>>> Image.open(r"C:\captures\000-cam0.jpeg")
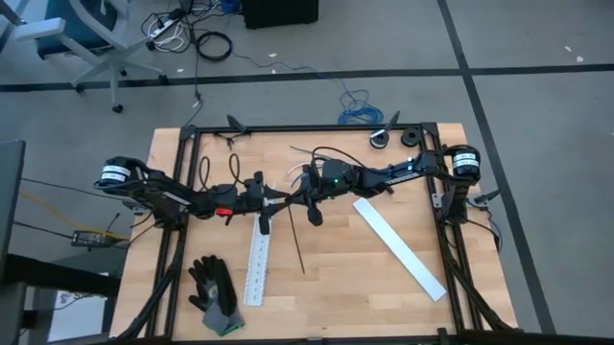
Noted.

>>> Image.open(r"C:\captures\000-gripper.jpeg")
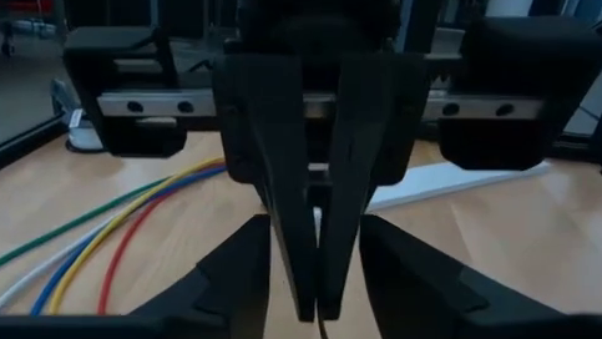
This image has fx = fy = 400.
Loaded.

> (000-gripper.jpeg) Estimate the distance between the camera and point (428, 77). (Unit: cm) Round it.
14
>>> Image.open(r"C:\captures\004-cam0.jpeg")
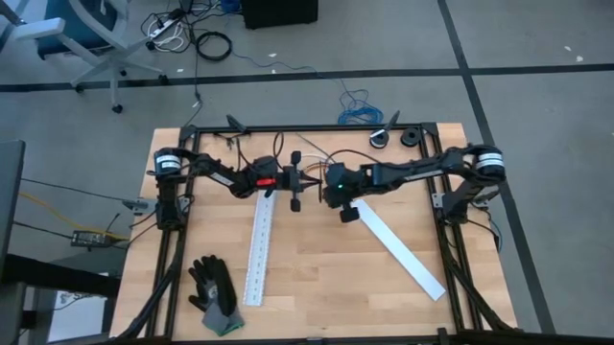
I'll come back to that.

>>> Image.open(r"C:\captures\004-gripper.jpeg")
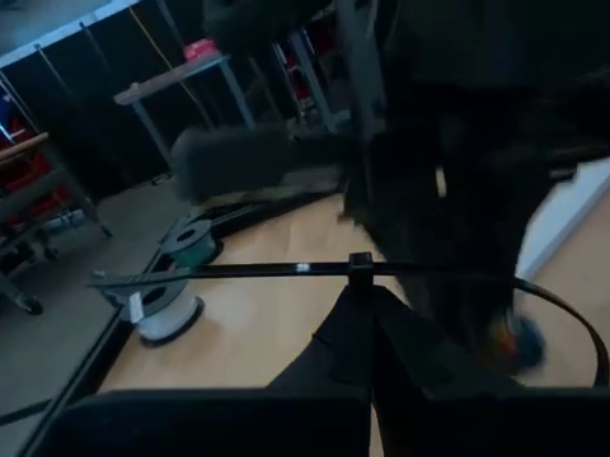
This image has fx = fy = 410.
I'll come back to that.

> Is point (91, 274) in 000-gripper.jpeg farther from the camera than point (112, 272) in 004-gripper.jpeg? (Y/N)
N
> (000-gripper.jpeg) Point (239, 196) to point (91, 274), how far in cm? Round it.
16
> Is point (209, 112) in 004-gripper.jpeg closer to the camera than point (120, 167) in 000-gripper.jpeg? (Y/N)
N
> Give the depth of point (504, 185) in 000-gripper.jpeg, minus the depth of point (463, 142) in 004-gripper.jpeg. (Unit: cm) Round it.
37
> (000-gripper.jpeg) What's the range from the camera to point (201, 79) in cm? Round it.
17
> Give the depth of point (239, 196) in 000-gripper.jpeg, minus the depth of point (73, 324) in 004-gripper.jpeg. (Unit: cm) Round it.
-197
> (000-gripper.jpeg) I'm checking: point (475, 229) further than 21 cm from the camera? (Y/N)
Y
